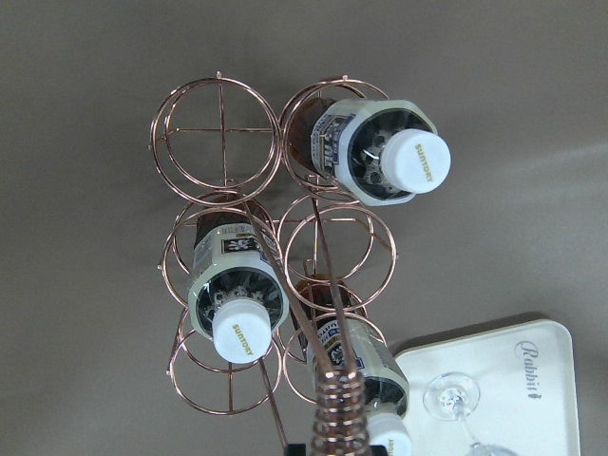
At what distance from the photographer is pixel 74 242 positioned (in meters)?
0.48

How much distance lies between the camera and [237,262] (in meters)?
0.29

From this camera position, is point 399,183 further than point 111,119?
No

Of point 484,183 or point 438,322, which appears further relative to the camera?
point 438,322

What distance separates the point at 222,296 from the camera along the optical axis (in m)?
0.28

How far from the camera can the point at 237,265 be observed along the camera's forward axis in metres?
0.29

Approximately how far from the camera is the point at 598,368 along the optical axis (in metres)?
0.54

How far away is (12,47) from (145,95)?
0.13m

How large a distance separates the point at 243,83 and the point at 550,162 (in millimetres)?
329

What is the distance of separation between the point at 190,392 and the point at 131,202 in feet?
0.79

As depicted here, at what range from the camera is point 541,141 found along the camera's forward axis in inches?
18.07

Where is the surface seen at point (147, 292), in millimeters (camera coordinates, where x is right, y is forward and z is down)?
(-177, 498, 69)

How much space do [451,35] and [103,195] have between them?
0.39m

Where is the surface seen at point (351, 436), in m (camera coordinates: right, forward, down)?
(0.017, 0.165, 0.077)

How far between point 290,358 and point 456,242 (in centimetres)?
23.4

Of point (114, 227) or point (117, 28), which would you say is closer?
point (117, 28)

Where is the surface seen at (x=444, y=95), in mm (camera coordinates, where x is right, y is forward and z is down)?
(140, 444, -136)

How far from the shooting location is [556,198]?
0.48m

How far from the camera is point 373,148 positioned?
261 millimetres

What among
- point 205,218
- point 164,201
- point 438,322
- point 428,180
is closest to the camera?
point 428,180

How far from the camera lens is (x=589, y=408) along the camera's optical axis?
55.2 centimetres

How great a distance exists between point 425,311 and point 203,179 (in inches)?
11.41

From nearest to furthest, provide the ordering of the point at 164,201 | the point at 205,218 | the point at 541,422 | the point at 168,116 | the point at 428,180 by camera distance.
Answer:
the point at 428,180, the point at 205,218, the point at 168,116, the point at 164,201, the point at 541,422
